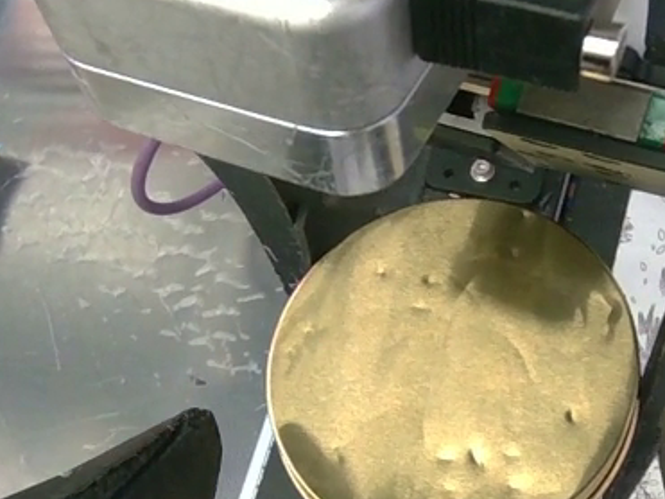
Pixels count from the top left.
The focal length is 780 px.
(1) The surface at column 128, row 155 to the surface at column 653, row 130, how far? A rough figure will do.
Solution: 47 centimetres.
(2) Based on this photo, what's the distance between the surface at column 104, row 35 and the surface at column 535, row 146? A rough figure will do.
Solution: 7 centimetres.
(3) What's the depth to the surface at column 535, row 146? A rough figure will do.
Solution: 13 centimetres.
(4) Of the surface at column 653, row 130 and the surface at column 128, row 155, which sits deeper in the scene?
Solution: The surface at column 128, row 155.
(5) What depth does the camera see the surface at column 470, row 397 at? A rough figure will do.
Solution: 16 centimetres.
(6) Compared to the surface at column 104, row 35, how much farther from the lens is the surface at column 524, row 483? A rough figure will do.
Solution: 6 centimetres.
